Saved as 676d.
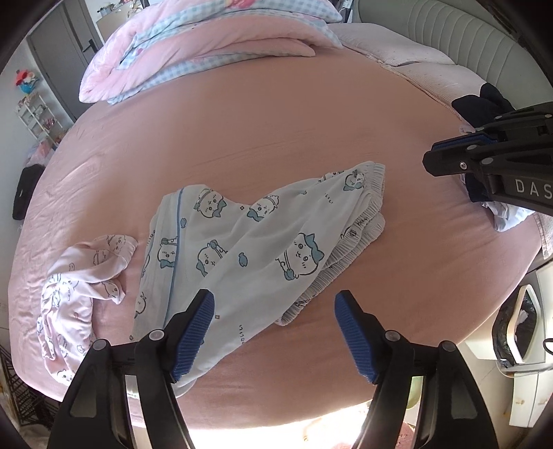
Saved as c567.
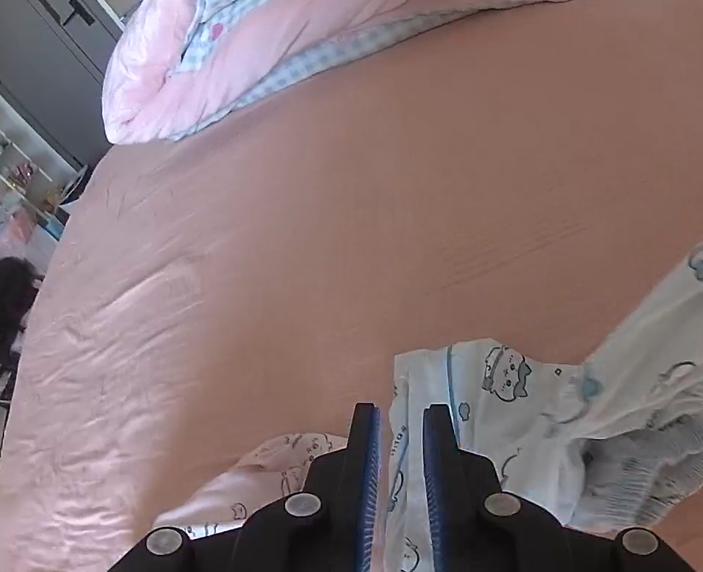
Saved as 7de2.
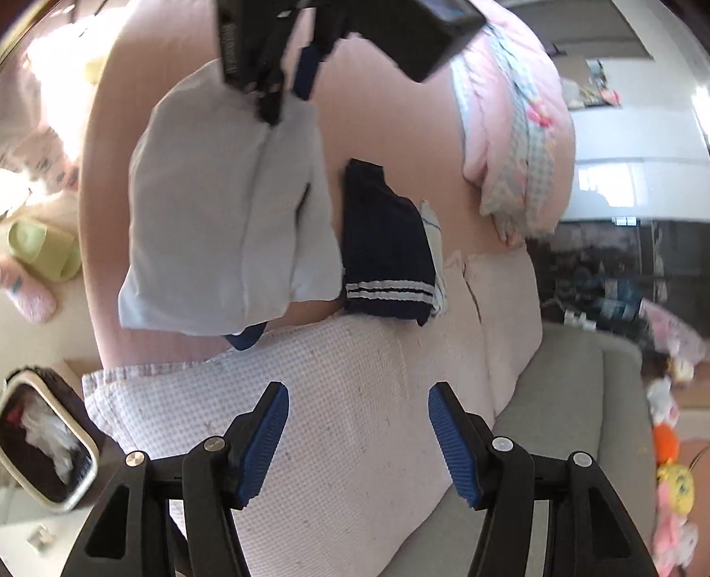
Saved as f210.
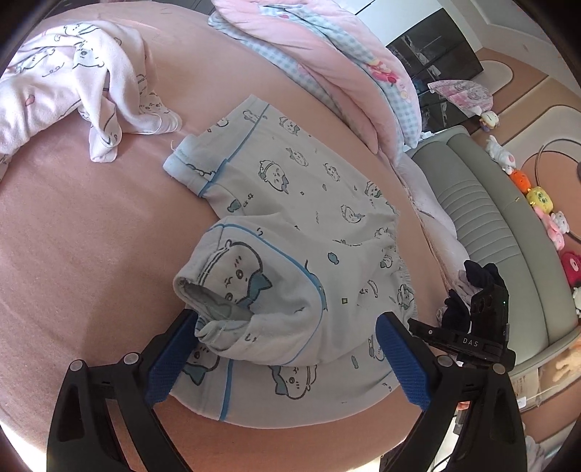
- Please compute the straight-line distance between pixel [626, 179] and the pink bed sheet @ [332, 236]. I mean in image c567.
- As the crow flies, pixel [626, 179] to the pink bed sheet @ [332, 236] is 30.2cm.
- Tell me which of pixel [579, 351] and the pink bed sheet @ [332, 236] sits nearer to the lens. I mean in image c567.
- In the comparison between pixel [579, 351] and the pink bed sheet @ [332, 236], the closer to the camera is pixel [579, 351].
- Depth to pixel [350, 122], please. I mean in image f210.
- In camera coordinates, pixel [350, 122] has a depth of 67.9cm.
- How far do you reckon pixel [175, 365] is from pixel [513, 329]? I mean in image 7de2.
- Pixel [513, 329] lies at a distance from pixel [175, 365] of about 77.1cm.
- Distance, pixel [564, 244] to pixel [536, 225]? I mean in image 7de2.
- The segment joining pixel [564, 244] and pixel [536, 225] has a length of 132.1cm.
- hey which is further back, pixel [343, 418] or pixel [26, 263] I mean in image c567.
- Given pixel [343, 418] and pixel [26, 263], the farther one from the lens is pixel [26, 263].
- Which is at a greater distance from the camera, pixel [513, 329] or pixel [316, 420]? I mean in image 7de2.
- Looking at pixel [513, 329] and pixel [316, 420], the one further back is pixel [513, 329].
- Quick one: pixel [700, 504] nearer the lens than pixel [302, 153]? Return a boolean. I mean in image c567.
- true
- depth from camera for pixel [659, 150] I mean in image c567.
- Pixel [659, 150] is at a depth of 33.3cm.
